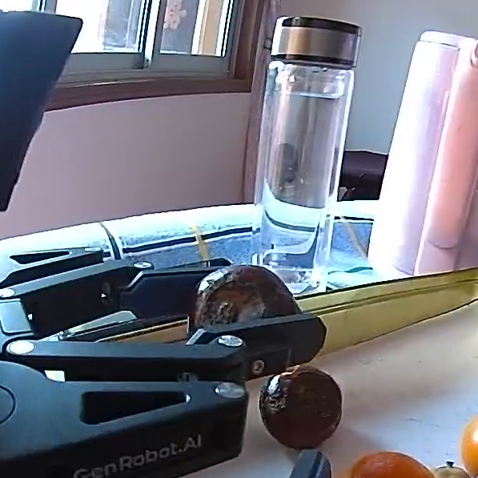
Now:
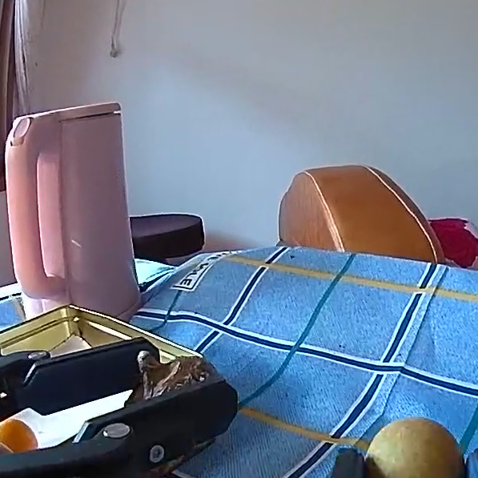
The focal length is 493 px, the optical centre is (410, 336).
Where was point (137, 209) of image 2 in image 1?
[371, 146]
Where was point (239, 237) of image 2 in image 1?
hidden
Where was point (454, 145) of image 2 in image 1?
out of view
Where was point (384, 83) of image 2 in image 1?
out of view
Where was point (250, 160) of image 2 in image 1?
out of view
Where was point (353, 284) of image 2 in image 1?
out of view
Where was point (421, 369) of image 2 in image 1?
out of view
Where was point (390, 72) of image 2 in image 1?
out of view
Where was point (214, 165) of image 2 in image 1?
hidden
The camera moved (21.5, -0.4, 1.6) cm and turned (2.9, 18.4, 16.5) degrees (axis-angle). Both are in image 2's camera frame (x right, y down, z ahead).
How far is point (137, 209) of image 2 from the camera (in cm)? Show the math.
In image 1: (371, 146)
Lens distortion: too large to triangulate
Depth ~ 218.1 cm
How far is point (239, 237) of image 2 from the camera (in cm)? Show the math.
In image 1: hidden, so can't triangulate
Depth ~ 239.9 cm
